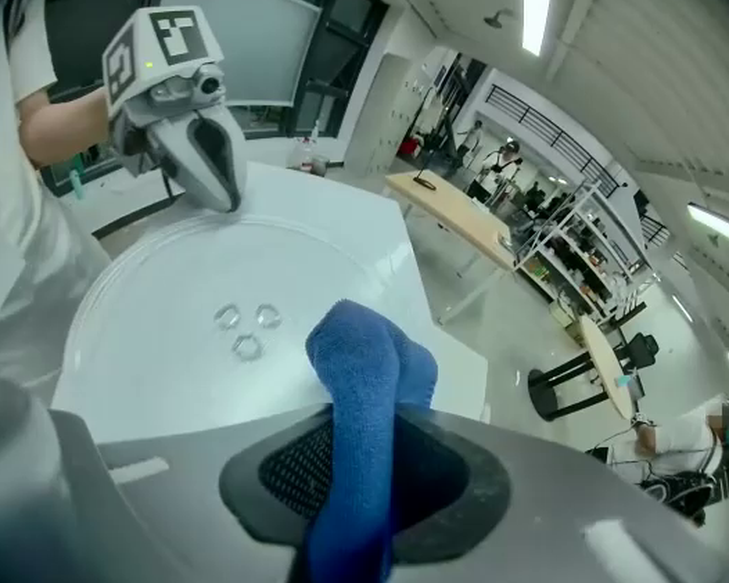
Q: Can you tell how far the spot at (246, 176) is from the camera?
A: 18.1 cm
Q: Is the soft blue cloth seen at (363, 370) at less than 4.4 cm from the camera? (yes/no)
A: No
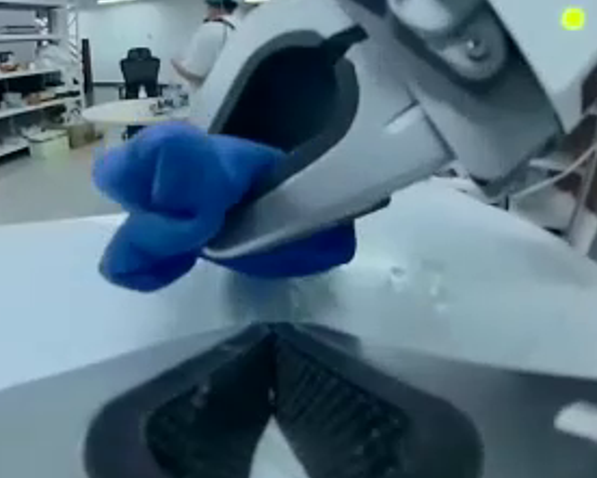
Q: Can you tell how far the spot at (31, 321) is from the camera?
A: 14.3 cm
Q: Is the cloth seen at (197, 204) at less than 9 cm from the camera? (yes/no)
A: No
